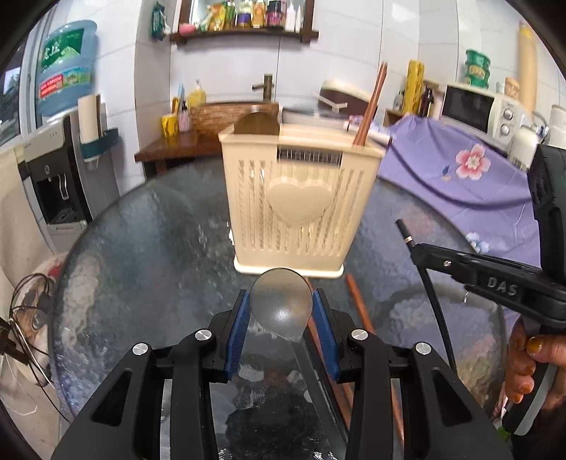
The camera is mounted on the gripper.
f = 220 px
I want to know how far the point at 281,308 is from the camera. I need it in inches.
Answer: 4.6 inches
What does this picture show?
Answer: A dark round table in a tiled kitchen holds a cream holder and some long utensils, with black gripper parts in front and a hand holding a black device at the right.
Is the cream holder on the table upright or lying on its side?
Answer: Standing upright
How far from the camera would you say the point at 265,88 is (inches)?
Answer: 35.1 inches
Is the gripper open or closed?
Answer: The gripper is open.
